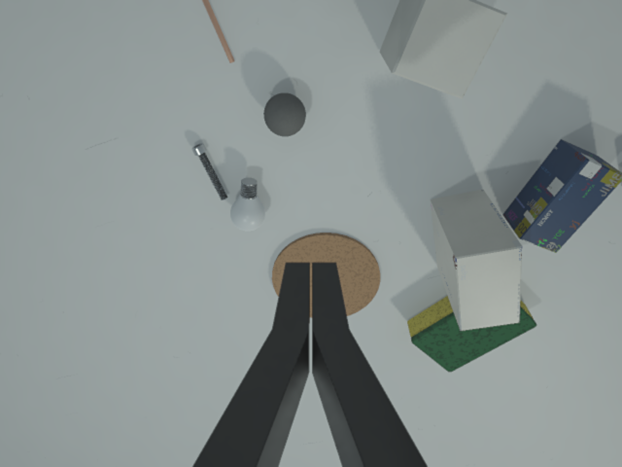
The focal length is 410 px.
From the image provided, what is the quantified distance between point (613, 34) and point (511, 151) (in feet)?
0.280

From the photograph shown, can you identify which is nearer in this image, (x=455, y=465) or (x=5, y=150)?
(x=5, y=150)

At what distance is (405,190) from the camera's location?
12.20 inches

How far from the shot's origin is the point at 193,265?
35.6 cm

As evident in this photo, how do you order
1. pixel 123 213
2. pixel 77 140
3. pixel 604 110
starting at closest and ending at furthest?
pixel 604 110 → pixel 77 140 → pixel 123 213

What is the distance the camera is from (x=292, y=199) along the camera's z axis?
31.8 centimetres

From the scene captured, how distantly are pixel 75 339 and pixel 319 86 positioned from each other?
0.347m

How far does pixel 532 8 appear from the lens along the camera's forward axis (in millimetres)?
242

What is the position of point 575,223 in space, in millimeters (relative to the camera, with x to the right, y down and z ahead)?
(180, -7, 281)

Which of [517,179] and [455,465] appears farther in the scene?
[455,465]

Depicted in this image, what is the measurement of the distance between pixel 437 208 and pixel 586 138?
0.110 metres

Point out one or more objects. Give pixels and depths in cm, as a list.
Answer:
- ball (285, 114): 25.5 cm
- coaster (348, 259): 34.2 cm
- bulb (248, 207): 29.7 cm
- block (440, 42): 19.8 cm
- sponge (455, 343): 36.0 cm
- bolt (209, 169): 29.9 cm

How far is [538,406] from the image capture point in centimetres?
44.7

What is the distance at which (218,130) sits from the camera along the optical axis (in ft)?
0.950

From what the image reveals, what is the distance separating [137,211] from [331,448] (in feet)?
1.216

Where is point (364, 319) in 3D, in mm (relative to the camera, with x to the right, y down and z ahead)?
(50, 80, 385)

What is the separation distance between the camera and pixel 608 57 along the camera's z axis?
25.5 cm

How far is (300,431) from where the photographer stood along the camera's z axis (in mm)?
489
